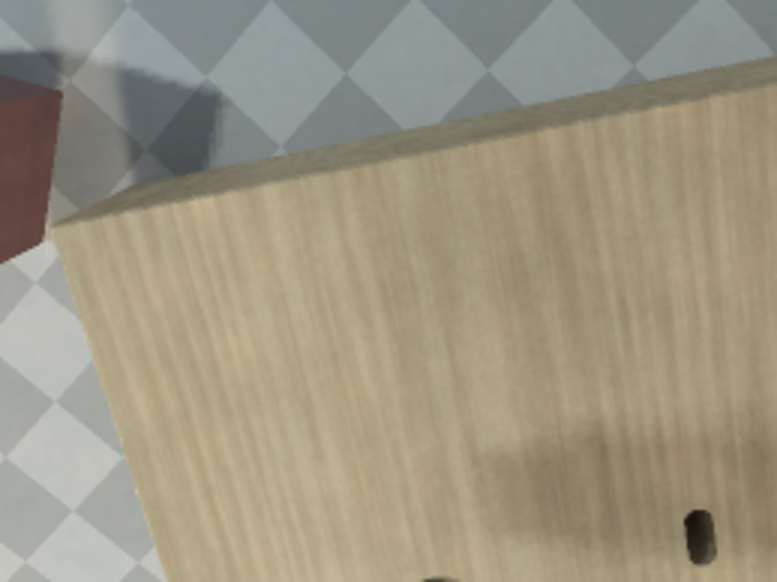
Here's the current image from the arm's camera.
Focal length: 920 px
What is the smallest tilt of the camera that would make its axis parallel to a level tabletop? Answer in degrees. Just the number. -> 73
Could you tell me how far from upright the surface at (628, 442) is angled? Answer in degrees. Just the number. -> 90
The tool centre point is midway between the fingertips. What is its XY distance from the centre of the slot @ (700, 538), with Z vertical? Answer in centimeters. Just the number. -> 5
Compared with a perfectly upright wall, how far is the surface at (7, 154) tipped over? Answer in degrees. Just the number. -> 0
